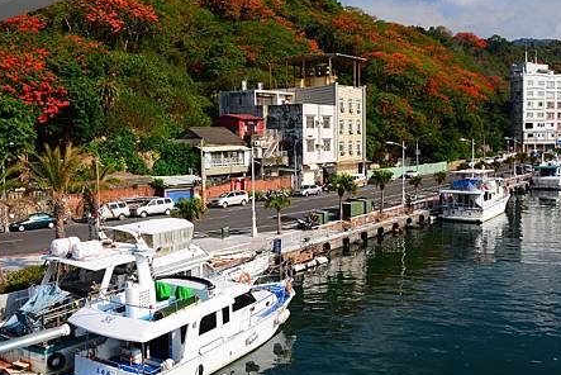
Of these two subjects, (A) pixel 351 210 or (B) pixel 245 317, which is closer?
(B) pixel 245 317

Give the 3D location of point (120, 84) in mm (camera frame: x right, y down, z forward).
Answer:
(-16875, -10927, 61020)

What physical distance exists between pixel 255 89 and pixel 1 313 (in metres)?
53.3

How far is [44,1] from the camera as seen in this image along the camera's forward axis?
13.8ft

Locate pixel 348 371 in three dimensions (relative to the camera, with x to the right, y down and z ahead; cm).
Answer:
(262, 703, 2234)

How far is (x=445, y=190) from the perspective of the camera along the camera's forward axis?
56.9 m

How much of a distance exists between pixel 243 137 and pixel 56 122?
2198cm

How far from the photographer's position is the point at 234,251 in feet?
115

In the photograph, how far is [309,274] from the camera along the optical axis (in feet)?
121

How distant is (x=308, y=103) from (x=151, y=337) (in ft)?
180

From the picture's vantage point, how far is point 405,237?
48.8m

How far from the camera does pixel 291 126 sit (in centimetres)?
6872

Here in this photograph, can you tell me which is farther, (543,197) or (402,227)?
(543,197)

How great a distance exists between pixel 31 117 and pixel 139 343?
3252 cm

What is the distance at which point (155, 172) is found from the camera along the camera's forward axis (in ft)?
186

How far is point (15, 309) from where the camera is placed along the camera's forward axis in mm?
25214

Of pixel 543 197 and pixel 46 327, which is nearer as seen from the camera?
pixel 46 327

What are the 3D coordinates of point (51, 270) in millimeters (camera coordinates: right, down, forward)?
(-9489, 3426, 24179)

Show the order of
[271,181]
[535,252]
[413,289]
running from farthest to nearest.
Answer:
[271,181] → [535,252] → [413,289]

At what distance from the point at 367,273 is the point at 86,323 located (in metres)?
20.7

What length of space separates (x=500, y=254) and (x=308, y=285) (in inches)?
629

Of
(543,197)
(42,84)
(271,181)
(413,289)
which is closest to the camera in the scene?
(413,289)

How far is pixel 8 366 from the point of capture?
21.3 m
